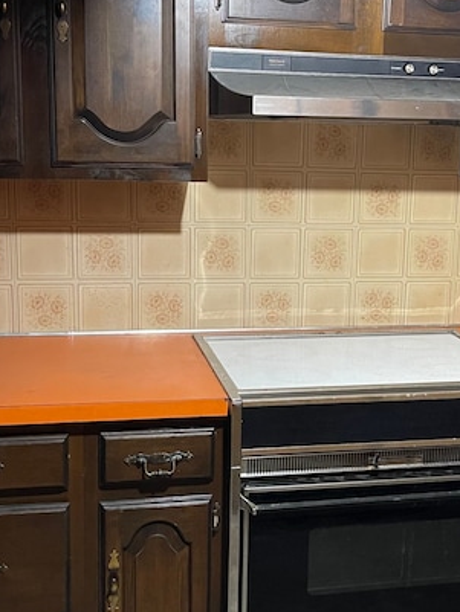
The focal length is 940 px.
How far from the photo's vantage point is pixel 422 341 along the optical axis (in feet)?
8.51

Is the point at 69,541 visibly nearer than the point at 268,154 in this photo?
Yes

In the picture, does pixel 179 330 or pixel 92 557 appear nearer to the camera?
pixel 92 557

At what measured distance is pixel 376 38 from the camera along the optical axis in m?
2.28

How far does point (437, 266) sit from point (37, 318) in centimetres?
115

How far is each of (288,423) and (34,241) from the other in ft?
2.96

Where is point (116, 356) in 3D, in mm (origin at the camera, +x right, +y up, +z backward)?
(-281, -127, -2368)

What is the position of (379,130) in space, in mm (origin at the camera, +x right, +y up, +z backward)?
(423, 496, -2622)

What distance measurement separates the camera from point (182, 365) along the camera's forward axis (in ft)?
7.52

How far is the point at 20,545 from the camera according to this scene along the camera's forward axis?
6.73ft

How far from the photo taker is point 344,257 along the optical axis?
2671mm

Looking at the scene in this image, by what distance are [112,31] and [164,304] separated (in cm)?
76

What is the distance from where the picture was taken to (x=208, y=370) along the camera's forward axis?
7.40 ft

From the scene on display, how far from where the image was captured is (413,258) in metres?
2.71

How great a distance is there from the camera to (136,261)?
2.57m

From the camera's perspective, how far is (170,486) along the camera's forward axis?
209cm

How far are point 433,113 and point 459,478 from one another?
87 centimetres

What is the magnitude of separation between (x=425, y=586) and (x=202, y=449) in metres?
0.65

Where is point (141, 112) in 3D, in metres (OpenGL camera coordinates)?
(-0.21, 0.46, -2.24)

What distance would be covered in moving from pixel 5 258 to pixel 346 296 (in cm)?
95

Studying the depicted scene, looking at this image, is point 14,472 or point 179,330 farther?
point 179,330
